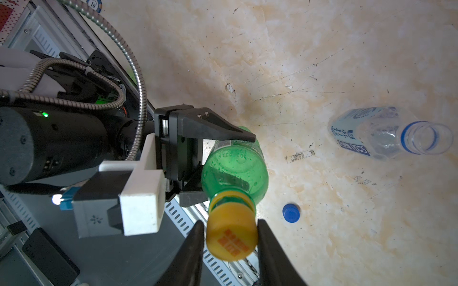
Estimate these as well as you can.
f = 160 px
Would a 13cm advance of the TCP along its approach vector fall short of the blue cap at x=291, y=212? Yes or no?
Yes
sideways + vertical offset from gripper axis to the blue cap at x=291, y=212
Right 12.0cm / down 17.8cm
